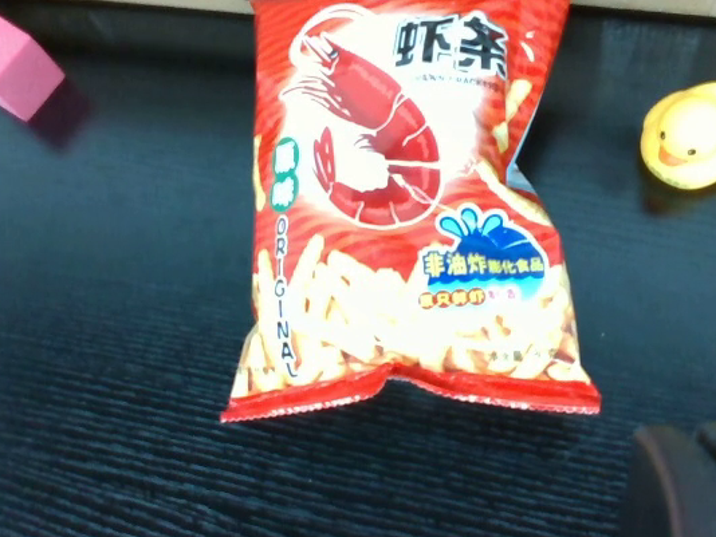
> Need depth of the surface at (251, 481) from the camera. Answer in inches. A rough figure will do. Use a full sentence.
The camera sees the surface at (251, 481) at a depth of 15 in.
> If you measured from the camera, how much farther would the surface at (3, 206) be than the surface at (538, 222), in inches? A rough figure will do. Use a full sentence.
The difference in camera distance, the surface at (3, 206) minus the surface at (538, 222), is 4 in.
> Along the viewing direction, how far away is the surface at (236, 490), in inches? A rough figure will do. Use a full sentence.
The depth of the surface at (236, 490) is 15 in.
> What depth does the camera see the surface at (616, 398) at, in inches? A rough figure will do. Use a full sentence.
Seen from the camera, the surface at (616, 398) lies at a depth of 14 in.
> Find the distance between the surface at (235, 354) and the camera. Answer in inches. A rough figure will do. Use a full sentence.
The image puts the surface at (235, 354) at a depth of 16 in.
